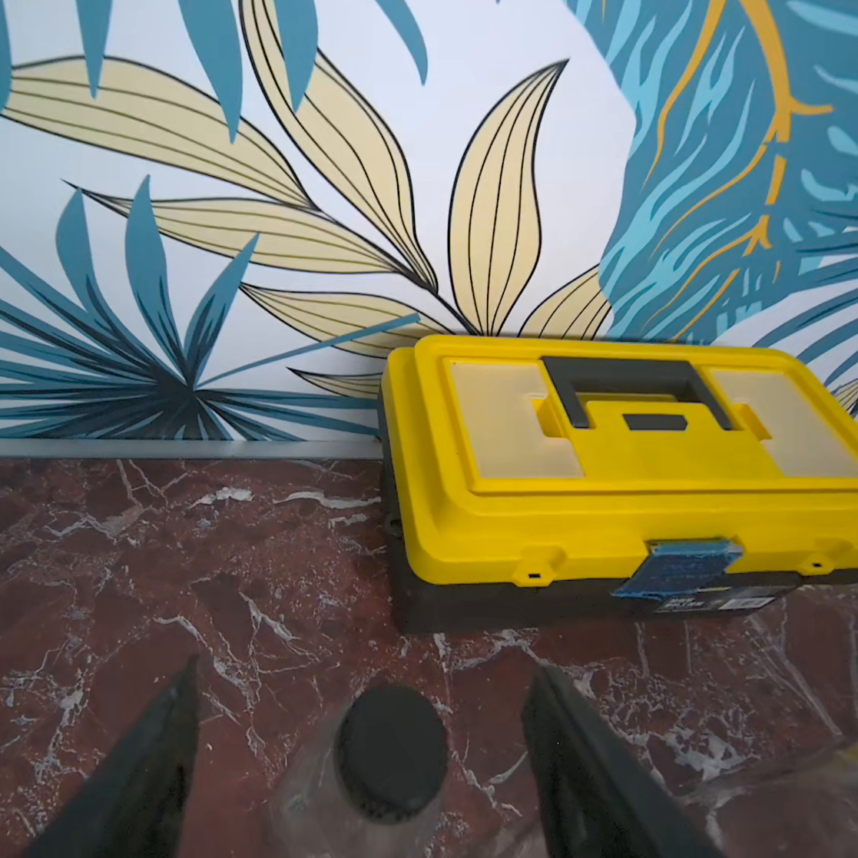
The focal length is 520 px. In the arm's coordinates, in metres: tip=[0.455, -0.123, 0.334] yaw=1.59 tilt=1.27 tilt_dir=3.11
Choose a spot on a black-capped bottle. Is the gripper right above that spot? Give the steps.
Black-capped bottle: pixel (392, 751)
Spot straight below the gripper: (327, 766)
Error right in the picture ≈ 0.017 m
Error up in the picture ≈ 0.003 m
Picture right, in the arm's axes = (cos(yaw), sin(yaw)) = (cos(1.59), sin(1.59)) = (-0.019, 1.000)
Picture up, in the arm's axes = (-sin(yaw), cos(yaw)) = (-1.000, -0.019)
Move = error right × picture right + error up × picture up = 0.017 × (-0.019, 1.000) + 0.003 × (-1.000, -0.019) = (-0.003, 0.017) m
New position = tip + move = (0.455, -0.123) + (-0.003, 0.017) = (0.452, -0.106) m
Length of the move = √((-0.003)² + 0.017²) = 0.017 m
Lined up (within 0.02 m)? 0.017 < 0.02, so yes
